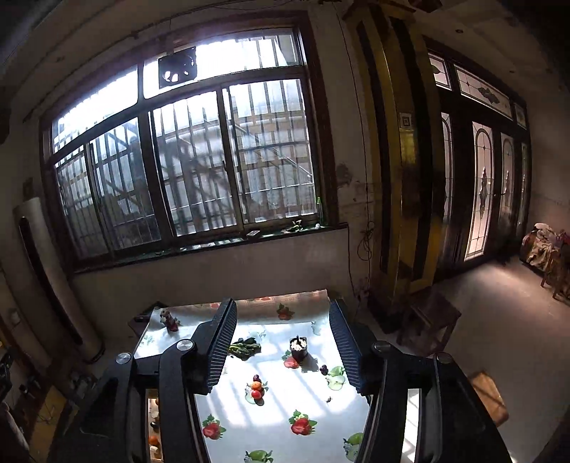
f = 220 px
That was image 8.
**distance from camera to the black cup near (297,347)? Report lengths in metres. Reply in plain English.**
0.67 m, roughly.

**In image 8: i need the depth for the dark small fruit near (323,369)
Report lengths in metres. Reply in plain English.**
0.62 m, roughly.

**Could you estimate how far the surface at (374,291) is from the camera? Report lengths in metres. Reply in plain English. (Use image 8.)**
I'd estimate 1.73 m.

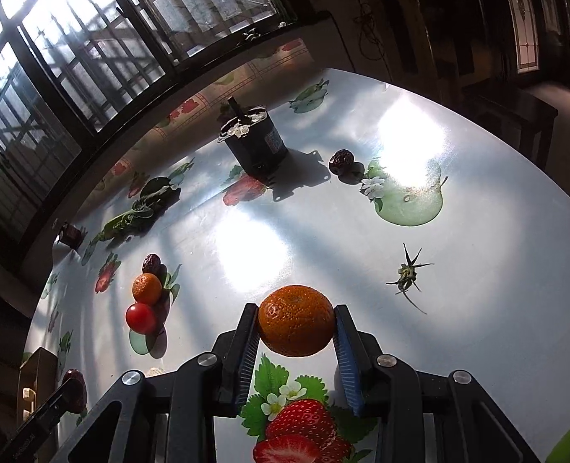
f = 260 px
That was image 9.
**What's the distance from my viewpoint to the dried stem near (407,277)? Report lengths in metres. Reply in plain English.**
Its depth is about 0.14 m.

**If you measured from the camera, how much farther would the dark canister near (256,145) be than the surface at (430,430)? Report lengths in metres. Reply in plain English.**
0.18 m.

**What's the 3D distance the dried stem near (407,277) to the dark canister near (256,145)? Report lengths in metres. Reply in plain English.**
About 0.20 m, straight-line.

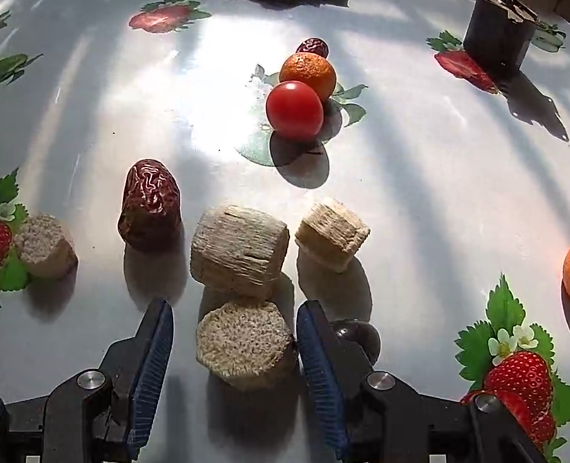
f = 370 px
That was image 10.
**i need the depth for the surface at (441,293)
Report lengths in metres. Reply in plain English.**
It's about 0.15 m away.

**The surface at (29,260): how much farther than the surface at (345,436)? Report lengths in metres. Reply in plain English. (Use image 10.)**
Looks like 0.06 m.

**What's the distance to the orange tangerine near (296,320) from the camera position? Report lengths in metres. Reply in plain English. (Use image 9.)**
Close to 0.10 m.

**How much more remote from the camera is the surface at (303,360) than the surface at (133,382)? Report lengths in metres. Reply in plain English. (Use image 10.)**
0.04 m farther.

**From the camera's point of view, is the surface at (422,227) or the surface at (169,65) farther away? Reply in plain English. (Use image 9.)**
That's the surface at (169,65).

